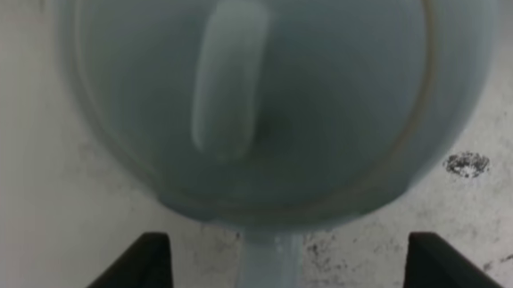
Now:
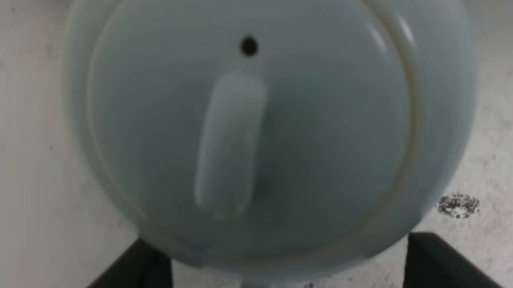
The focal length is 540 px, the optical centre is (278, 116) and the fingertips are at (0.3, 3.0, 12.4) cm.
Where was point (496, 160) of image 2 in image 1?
[508, 116]
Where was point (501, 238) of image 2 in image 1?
[511, 198]
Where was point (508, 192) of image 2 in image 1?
out of view
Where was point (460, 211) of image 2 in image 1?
[469, 170]
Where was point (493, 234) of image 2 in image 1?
[503, 194]
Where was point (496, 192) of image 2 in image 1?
[507, 150]
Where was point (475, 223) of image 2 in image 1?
[484, 182]
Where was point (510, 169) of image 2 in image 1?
out of view
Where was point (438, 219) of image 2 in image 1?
[446, 179]
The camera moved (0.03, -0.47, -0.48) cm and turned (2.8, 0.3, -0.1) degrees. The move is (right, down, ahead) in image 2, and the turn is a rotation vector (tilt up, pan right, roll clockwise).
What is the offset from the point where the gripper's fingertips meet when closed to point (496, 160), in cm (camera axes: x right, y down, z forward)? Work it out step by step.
In image 1: (508, 116)
Lens distortion: small
With the camera's turn undone = (508, 116) rotated by (-2.8, -0.3, 0.1) degrees = (505, 143)
Shift in y = 143 - 160 = -17 px
Pixels from centre = 143 - 116 = 27 px
Depth = (focal length * move down - pixels from centre * move ahead) / shift = (540 * (-0.47) - 27 * (-0.48)) / (-17) = (-253.8 - (-12.96)) / (-17) = -240.84 / (-17) = 14.2 cm
Right of the camera = (x - centre x) * depth / focal length = (496 - 278) * 14.2 / 540 = 5.7 cm
Down from the camera = (y - centre y) * depth / focal length = (160 - 116) * 14.2 / 540 = 1.2 cm
Offset = (right, down, depth) - fingertips = (5.7, 1.2, 14.2) - (0.3, 3.0, 12.4) = (5.4, -1.8, 1.8) cm
Is that point where the fingertips would close? no
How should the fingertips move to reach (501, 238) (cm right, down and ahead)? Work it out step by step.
In image 1: (511, 198)
Lens distortion: small, but the parallax is too slight for a reliable depth
Depth ~ 15.7 cm
Right of the camera = (x - centre x) * depth / focal length = (501 - 278) * 15.7 / 540 = 6.5 cm
Down from the camera = (y - centre y) * depth / focal length = (238 - 116) * 15.7 / 540 = 3.5 cm
Offset = (right, down, depth) - fingertips = (6.5, 3.5, 15.7) - (0.3, 3.0, 12.4) = (6.2, 0.5, 3.3) cm
Is that point where the fingertips would close? no
